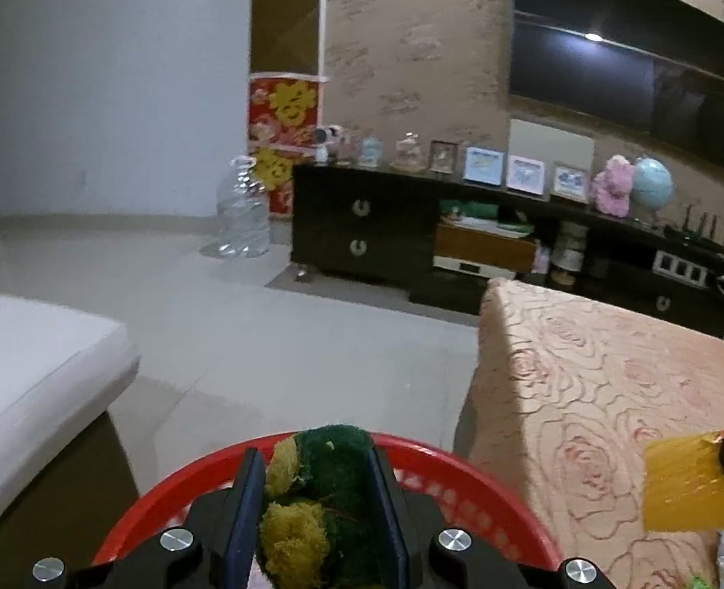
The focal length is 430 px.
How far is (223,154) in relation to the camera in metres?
1.901

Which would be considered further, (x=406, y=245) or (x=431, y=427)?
(x=406, y=245)

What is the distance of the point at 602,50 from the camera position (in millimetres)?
1255

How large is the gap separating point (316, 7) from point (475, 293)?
4.437 feet

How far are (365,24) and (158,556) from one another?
1.909 m

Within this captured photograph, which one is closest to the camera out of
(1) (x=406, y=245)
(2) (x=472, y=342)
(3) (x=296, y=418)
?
(3) (x=296, y=418)

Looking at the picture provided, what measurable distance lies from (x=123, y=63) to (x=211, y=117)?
2.237 feet

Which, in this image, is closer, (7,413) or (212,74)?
(7,413)

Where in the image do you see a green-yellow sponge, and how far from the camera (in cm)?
[322, 541], 9.3 cm

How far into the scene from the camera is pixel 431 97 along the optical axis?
5.325 feet

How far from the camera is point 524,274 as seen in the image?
1.514 meters

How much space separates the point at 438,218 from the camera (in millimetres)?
1406

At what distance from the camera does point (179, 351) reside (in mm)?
1104

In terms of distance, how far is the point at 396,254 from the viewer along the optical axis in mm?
1460

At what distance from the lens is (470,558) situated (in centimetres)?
6.7

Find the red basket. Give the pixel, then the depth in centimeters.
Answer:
[477,485], 20.0 centimeters

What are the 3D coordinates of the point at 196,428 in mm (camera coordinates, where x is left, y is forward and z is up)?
(354, 834, -283)

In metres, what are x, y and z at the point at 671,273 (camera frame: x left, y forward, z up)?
(-1.072, 1.193, 0.116)

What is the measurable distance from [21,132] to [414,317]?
280.7cm
